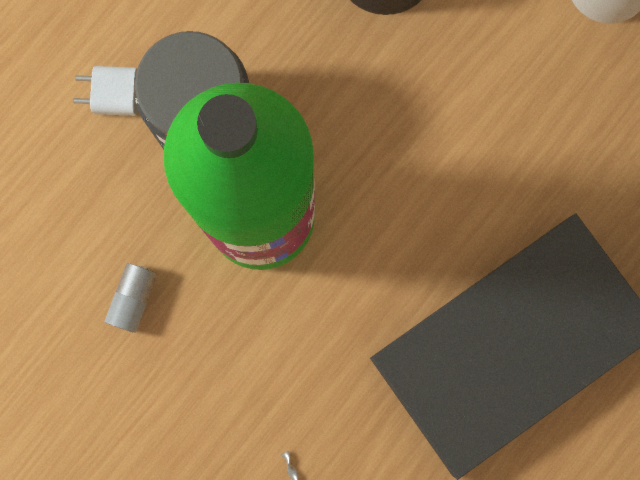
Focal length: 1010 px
From the camera's viewpoint, the farther of the bottle located at (244,173) and the battery located at (131,297) is the battery.
The distance of the battery located at (131,297) from the bottle located at (244,173) is about 277 mm.
From the viewpoint of this photo, the charger located at (111,91) is 811 mm away.
The vector from the spot at pixel (454,457) to the charger located at (111,91) has a length of 394 mm.
The picture puts the spot at pixel (454,457) at a depth of 764 mm.
Seen from the camera, the spot at pixel (311,106) lies at a depth of 833 mm.
The distance between the lens and the spot at pixel (390,388) is 803 mm.
